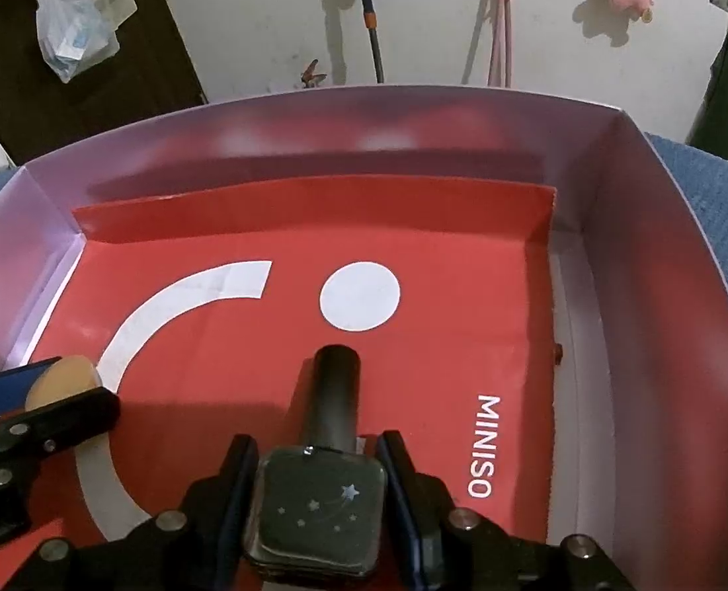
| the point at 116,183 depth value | 18.9 centimetres |
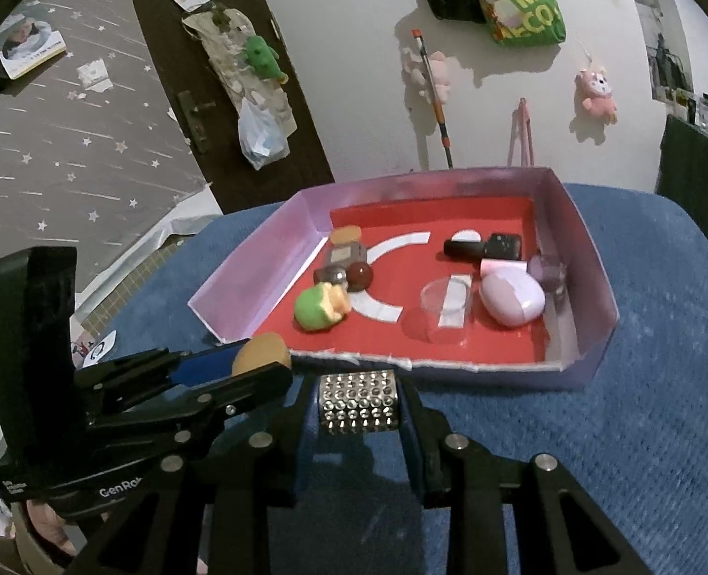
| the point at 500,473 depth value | 6.1 centimetres |
